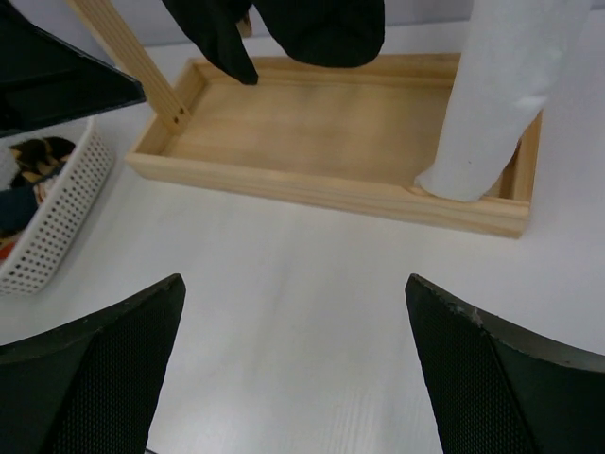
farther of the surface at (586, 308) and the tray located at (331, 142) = The tray located at (331, 142)
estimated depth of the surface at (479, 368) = 3.5 in
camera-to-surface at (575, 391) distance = 2.3 in
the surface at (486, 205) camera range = 14.7 in
